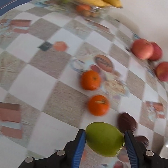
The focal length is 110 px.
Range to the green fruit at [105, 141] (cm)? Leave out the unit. 9.3
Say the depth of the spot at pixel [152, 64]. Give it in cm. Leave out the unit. 37.3
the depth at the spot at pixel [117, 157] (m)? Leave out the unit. 0.167
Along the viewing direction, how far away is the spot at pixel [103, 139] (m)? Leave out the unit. 0.094
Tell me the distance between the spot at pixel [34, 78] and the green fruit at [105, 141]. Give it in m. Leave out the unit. 0.147
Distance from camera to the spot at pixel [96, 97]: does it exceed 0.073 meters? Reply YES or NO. YES.
